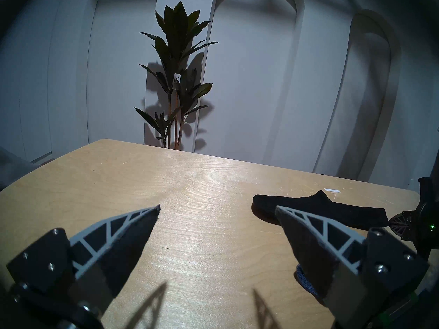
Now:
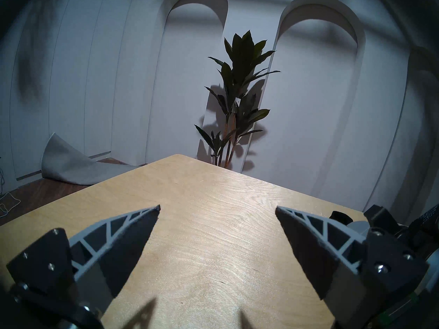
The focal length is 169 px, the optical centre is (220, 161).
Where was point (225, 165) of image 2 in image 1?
[176, 146]
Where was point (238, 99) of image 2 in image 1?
[178, 75]
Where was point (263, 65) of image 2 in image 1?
[200, 37]
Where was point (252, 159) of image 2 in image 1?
[203, 137]
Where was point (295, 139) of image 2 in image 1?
[242, 112]
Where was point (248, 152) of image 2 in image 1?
[198, 130]
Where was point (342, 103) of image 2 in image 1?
[284, 71]
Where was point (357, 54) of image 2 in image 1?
[297, 21]
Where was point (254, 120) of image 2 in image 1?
[198, 96]
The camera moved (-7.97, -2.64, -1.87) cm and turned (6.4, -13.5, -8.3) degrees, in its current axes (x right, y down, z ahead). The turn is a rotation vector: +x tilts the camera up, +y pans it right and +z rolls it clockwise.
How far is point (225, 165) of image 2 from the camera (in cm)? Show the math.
In image 1: (176, 146)
Lens distortion: small
Without the rotation = (176, 146) rotated by (-6.4, 13.5, 8.3) degrees = (218, 162)
Parallax in x = 218 - 225 = -7 px, too small to triangulate
Depth: about 166.1 cm
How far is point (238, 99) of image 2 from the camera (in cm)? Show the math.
In image 1: (178, 75)
Lens distortion: small
Without the rotation = (178, 75) rotated by (-6.4, 13.5, 8.3) degrees = (230, 97)
Parallax in x = 230 - 238 = -8 px, too small to triangulate
Depth: about 144.0 cm
